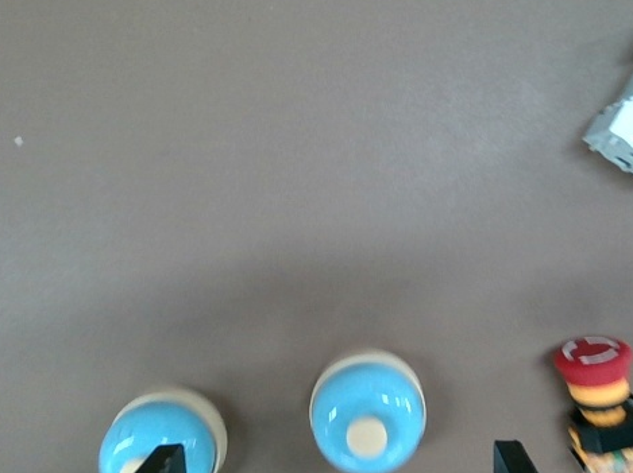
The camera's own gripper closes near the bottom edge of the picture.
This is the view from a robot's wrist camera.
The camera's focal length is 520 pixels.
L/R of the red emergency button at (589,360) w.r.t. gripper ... Right
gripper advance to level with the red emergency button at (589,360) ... 0.096 meters
